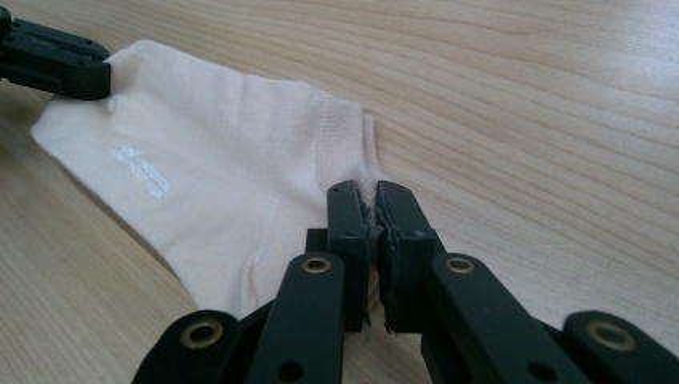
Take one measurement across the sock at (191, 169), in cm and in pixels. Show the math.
True size ≈ 9.0 cm
Edge pixels: (132, 228), (283, 80)
Size in pixels = sqrt((283 - 132)^2 + (228 - 80)^2) = 211 px
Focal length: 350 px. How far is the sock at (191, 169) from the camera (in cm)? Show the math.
Depth = focal length * true size / size in pixels = 350 * 9.0 / 211 = 14.9 cm
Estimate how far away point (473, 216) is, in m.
0.119
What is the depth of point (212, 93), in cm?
16.7
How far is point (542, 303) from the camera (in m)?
0.102
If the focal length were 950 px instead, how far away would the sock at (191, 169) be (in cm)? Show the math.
Depth = focal length * true size / size in pixels = 950 * 9.0 / 211 = 40.5 cm
